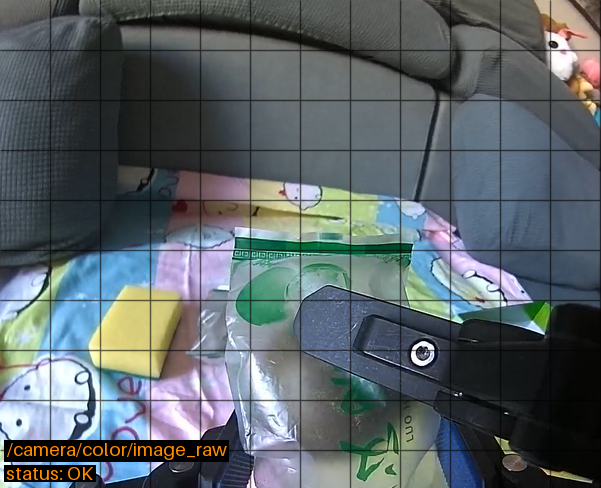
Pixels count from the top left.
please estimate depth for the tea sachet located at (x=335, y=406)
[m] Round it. about 0.09 m
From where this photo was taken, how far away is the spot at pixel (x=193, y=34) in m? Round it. about 0.52 m
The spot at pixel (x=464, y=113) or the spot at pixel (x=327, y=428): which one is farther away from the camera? the spot at pixel (x=464, y=113)
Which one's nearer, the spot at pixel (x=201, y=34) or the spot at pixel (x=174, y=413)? the spot at pixel (x=174, y=413)
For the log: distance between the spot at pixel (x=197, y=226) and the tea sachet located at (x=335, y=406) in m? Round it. about 0.50 m
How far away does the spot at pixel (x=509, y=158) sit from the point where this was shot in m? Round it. about 0.57 m
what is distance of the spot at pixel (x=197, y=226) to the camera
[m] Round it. about 0.55 m
